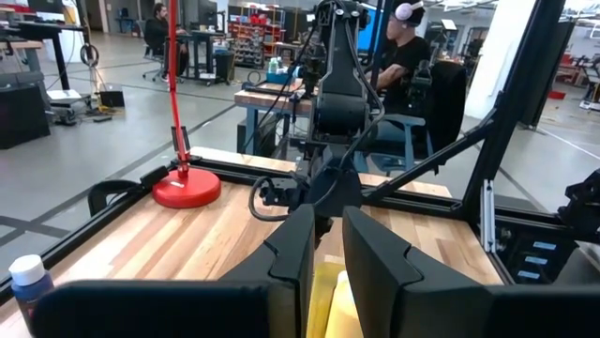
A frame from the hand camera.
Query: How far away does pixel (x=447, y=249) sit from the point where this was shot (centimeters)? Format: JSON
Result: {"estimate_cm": 60.3}
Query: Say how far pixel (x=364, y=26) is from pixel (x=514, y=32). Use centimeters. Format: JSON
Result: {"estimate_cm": 492.7}
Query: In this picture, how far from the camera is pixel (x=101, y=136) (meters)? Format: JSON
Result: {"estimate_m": 3.230}
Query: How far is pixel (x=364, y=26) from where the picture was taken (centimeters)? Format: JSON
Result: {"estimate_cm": 50.6}
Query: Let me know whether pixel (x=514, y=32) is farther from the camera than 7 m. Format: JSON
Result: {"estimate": false}
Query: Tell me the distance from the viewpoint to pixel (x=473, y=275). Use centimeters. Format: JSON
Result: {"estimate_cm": 53.9}
